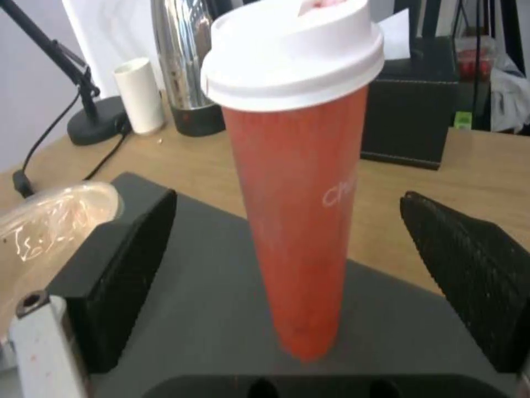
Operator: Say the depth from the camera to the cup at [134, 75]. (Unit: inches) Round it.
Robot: roughly 19 in
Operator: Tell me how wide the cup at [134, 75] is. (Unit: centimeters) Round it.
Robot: roughly 7 cm
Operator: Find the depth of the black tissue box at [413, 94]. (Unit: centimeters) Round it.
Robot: roughly 32 cm
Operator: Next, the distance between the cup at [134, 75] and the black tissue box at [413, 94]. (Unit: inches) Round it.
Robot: roughly 18 in
